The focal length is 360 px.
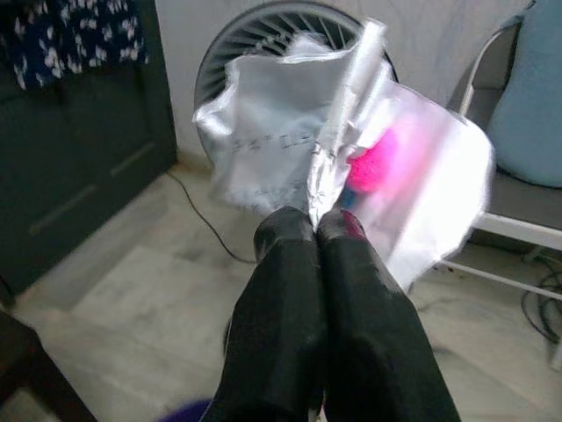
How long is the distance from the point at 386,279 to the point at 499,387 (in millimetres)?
1016

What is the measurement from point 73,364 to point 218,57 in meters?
0.816

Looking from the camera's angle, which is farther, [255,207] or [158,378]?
[158,378]

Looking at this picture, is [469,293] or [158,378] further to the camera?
[469,293]

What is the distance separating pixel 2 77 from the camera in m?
0.817

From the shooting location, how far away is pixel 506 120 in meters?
0.846

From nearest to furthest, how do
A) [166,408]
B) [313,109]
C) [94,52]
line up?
[313,109], [166,408], [94,52]

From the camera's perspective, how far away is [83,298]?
0.971m

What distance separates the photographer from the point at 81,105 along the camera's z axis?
1.002m

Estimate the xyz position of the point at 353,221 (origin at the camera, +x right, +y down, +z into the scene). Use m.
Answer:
(0.021, 0.004, 0.105)

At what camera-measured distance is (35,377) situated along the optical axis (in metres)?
0.498

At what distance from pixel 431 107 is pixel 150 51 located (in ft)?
4.187

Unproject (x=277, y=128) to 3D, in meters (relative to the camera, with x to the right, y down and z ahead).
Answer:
(-0.002, -0.028, 0.125)

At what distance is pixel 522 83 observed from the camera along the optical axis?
32.35 inches

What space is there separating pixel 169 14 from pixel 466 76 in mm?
942

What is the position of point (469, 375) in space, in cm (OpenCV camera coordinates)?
(45.9, 41.2, 86.2)

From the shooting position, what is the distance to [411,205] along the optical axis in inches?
4.75

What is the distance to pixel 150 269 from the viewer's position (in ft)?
3.482

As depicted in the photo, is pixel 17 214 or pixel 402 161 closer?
pixel 402 161

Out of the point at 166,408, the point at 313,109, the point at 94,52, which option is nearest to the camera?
the point at 313,109

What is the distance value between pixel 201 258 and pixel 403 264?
3.414 feet

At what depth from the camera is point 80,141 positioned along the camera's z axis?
1.025m

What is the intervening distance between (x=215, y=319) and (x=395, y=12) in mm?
958
